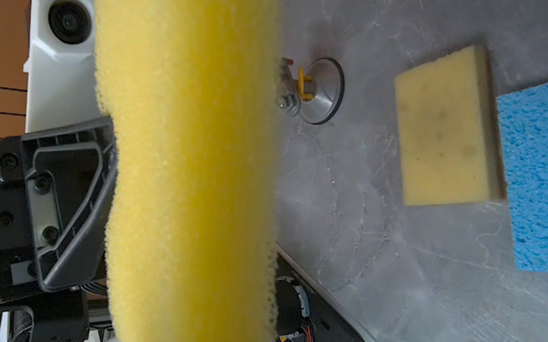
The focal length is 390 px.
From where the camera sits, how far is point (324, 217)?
0.488 metres

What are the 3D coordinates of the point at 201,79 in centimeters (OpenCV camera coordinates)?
(-1.5, -1.7, 7.4)

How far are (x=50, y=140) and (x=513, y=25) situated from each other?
35.1 cm

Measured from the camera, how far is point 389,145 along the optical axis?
16.82 inches

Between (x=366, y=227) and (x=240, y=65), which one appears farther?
(x=366, y=227)

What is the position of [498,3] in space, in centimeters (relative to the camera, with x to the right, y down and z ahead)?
(17.1, -12.5, 35.9)

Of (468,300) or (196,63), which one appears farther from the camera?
(468,300)

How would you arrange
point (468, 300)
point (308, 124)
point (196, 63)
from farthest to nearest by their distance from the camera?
point (308, 124) → point (468, 300) → point (196, 63)

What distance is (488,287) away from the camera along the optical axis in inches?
13.88

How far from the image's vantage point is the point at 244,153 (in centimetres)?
8.0

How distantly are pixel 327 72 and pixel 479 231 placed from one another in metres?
0.224

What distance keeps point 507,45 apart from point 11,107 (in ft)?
1.917

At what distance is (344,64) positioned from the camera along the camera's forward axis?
47.6cm

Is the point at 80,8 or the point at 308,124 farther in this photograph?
the point at 308,124

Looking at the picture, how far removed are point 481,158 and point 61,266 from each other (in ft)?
1.030

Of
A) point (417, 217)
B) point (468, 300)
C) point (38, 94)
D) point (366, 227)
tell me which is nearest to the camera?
point (38, 94)

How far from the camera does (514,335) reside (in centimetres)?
33.7

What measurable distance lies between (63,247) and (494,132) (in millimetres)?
330

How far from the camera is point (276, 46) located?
83 mm

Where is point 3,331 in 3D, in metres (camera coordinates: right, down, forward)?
(-0.219, 0.124, 0.275)

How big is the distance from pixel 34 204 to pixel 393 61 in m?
0.372

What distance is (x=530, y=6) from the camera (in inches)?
13.43

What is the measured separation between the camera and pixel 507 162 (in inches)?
13.12
